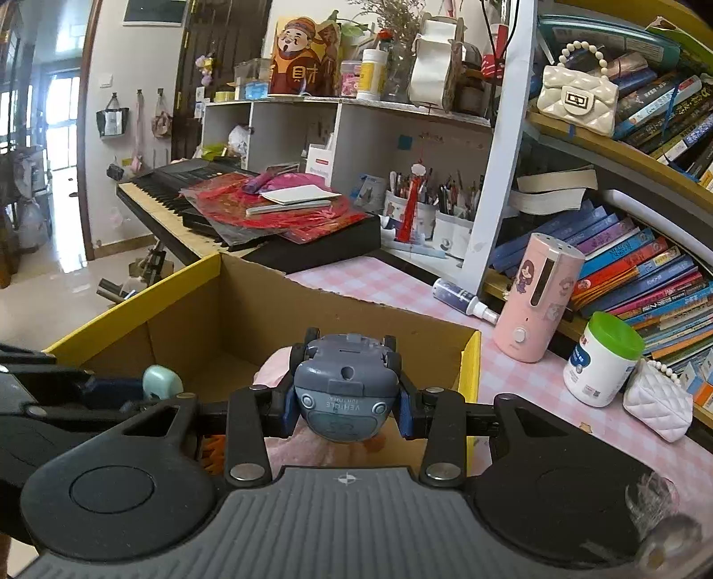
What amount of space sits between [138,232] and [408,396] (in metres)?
2.648

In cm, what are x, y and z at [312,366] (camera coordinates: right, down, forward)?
(-1.0, 2.3, 10.8)

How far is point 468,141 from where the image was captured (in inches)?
28.55

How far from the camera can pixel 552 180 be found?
42.4 cm

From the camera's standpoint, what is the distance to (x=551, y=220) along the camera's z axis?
0.475 m

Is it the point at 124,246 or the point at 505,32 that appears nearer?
the point at 505,32

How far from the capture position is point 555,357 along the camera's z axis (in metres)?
0.422

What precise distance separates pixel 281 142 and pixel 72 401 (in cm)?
107.8

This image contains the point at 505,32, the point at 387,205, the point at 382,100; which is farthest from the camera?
the point at 387,205

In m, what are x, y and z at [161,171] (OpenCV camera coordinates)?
(-0.647, -0.441, 0.993)

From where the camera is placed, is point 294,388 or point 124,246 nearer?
point 294,388

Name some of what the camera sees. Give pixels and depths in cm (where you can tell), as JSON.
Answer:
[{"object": "pink humidifier", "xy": [542, 299], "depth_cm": 36.2}, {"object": "white quilted purse", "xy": [657, 397]}, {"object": "grey toy car", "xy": [346, 383], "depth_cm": 10.3}, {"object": "keyboard piano", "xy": [162, 179], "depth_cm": 92.3}, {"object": "spray bottle", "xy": [464, 299], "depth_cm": 48.9}]

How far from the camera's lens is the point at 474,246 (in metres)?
0.497

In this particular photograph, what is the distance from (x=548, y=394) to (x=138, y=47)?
2.753 meters

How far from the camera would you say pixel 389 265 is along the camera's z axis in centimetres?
62.2

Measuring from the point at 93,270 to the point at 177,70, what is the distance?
1554 mm

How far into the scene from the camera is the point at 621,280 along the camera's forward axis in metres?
0.395

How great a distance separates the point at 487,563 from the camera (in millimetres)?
33
